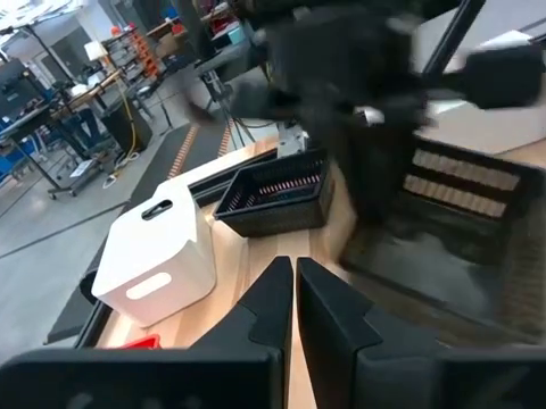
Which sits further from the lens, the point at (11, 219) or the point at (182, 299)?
Looks like the point at (11, 219).

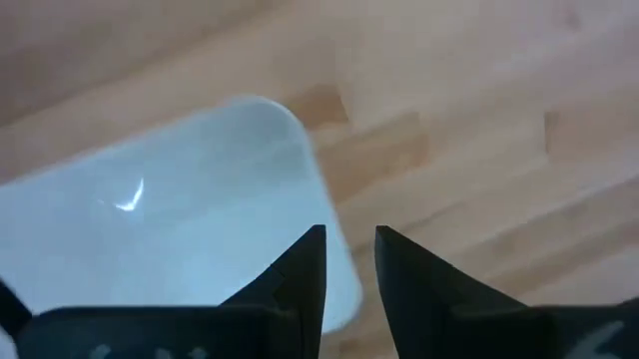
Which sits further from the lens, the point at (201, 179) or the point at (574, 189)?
Looks like the point at (574, 189).

